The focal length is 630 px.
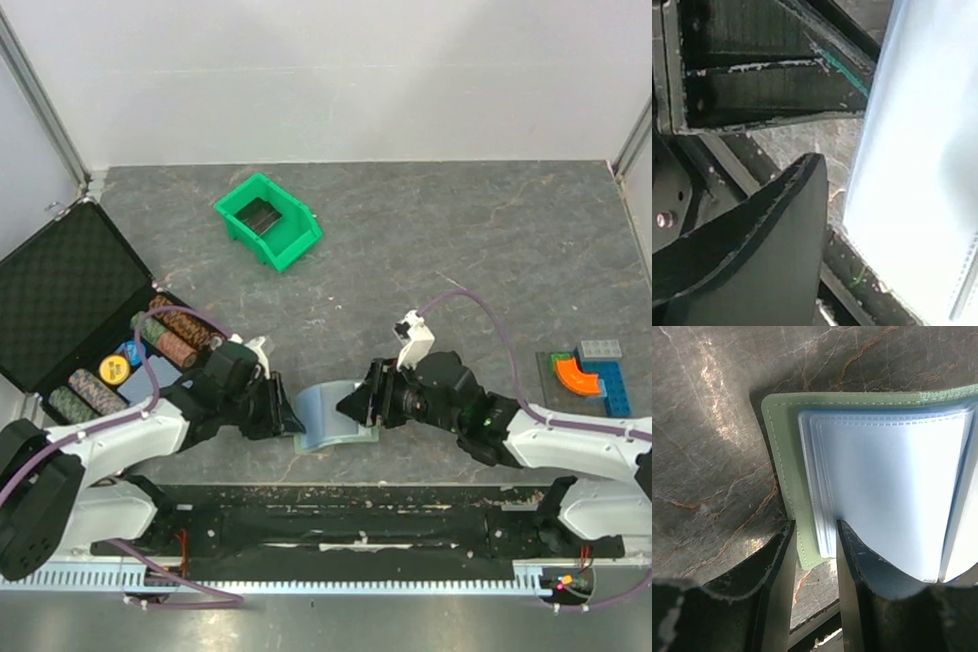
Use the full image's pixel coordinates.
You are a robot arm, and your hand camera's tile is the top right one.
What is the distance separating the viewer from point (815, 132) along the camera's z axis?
313 mm

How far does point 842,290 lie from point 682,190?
0.137 metres

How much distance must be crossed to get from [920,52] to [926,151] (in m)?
0.027

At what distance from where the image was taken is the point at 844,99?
238 mm

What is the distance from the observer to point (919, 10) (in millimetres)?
171

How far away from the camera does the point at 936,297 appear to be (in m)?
0.170

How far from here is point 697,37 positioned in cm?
22.3

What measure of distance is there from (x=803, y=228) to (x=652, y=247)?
330 millimetres

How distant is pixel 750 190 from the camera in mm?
368

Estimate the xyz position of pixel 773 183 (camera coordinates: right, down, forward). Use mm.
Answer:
(-7, 4, 122)

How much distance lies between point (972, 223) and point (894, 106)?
0.043m

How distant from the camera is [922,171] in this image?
0.173 meters

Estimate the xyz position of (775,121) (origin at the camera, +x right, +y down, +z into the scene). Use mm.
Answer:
(-13, -16, 237)

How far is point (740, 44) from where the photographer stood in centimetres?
22.7

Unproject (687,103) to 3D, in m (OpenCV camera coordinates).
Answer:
(-0.042, -0.021, 0.223)

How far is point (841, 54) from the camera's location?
0.747ft
